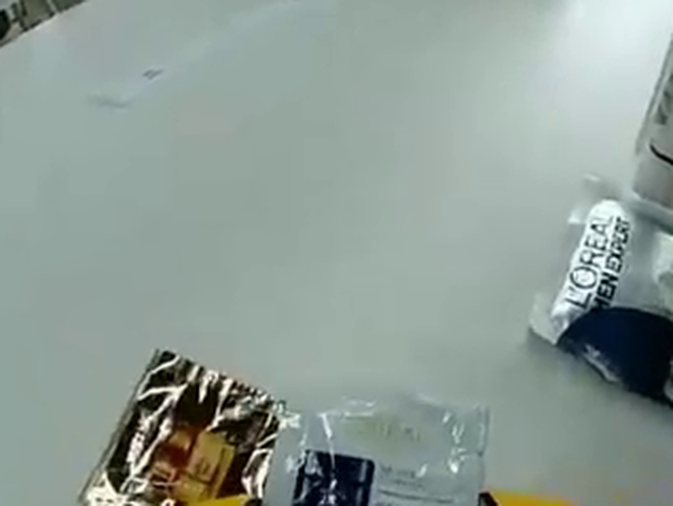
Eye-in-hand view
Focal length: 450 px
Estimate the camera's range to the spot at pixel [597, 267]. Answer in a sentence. The spot at pixel [597, 267] sits 16.5 centimeters from the camera.
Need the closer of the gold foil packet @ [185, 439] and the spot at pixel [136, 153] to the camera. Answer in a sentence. Weighing the gold foil packet @ [185, 439] against the spot at pixel [136, 153] for camera distance, the nearer is the gold foil packet @ [185, 439].
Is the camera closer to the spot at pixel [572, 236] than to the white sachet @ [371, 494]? No
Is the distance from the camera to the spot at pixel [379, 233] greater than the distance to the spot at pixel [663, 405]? Yes
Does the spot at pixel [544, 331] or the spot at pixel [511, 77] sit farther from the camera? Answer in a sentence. Of the spot at pixel [544, 331] and the spot at pixel [511, 77], the more remote from the camera is the spot at pixel [511, 77].
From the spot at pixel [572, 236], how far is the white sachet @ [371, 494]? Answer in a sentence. distance from the spot at pixel [572, 236] to the white sachet @ [371, 494] is roughly 13.9 centimeters
